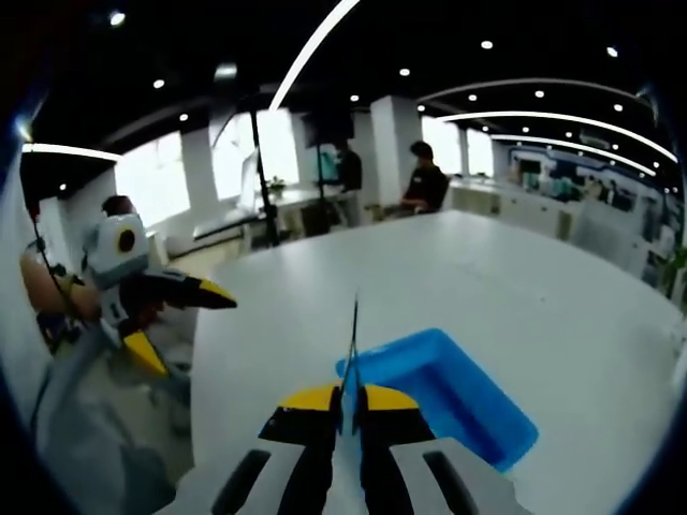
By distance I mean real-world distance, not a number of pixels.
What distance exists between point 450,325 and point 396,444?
0.304m

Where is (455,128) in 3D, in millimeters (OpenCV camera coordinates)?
(2841, -3831, 4539)

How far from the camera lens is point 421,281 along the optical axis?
453mm

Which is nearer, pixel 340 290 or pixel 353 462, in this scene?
pixel 353 462

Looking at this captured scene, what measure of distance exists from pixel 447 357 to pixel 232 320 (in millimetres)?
363

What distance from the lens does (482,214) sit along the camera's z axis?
2645mm

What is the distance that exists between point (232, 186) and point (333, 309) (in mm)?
4104

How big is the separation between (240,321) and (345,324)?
0.630 feet

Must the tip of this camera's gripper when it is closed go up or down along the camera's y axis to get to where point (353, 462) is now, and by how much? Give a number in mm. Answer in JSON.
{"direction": "down", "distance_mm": 112}

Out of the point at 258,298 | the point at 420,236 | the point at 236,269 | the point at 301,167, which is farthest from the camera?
the point at 301,167

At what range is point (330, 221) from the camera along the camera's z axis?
241.5 cm

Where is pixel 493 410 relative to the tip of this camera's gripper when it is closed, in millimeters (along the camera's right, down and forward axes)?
(132, 64, 26)

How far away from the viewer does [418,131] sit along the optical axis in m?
3.522

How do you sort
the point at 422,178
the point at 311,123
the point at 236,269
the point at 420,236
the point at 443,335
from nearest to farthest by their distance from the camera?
the point at 443,335
the point at 236,269
the point at 420,236
the point at 311,123
the point at 422,178

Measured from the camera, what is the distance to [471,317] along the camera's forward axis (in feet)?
1.084

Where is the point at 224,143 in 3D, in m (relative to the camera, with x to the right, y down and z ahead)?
(-2.192, -2.377, 3.178)

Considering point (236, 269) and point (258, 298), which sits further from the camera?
point (236, 269)

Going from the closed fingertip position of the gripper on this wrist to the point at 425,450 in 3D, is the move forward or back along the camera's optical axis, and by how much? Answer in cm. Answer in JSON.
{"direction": "back", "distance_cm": 7.6}

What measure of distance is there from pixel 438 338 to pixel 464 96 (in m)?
4.971

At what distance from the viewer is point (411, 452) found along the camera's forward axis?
0.161ft

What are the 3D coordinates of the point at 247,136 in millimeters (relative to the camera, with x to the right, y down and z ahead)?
(-1804, -2518, 3311)

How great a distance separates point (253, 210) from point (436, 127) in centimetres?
546.9

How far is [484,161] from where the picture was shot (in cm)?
490.6

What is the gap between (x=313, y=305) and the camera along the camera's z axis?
0.413 meters

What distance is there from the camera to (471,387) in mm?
184

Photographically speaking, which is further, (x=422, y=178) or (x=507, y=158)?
(x=507, y=158)

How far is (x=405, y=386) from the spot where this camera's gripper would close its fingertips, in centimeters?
13.9
